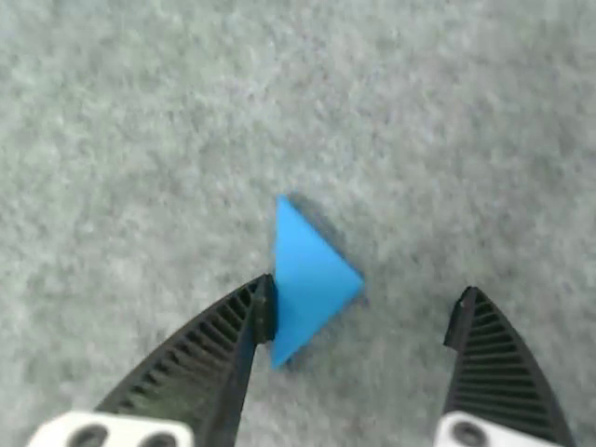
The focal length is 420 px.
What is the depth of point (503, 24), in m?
0.122
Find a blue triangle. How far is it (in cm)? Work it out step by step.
Position in the image: (312, 277)
Opposite edges: (275, 280), (363, 282)
Size in the image = sqrt((363 - 275)^2 + (282 - 280)^2) = 88 px
Real size ≈ 2.4 cm
Depth = focal length * real size / size in the image = 420 * 2.4 / 88 = 11.5 cm
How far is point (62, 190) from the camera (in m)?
0.128
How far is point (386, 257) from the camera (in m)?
0.118
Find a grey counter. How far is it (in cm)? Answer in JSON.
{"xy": [140, 112], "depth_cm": 12.8}
